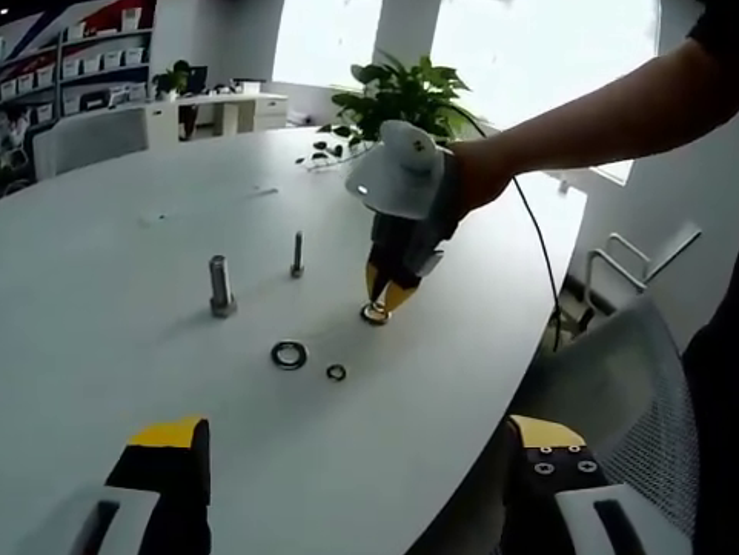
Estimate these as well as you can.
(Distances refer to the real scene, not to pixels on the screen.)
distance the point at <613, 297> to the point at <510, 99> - 1.77 m
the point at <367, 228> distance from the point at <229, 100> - 3.41 m
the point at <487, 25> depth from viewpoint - 1.96 m
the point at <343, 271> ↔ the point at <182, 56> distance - 5.86 m
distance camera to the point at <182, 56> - 3.81 m
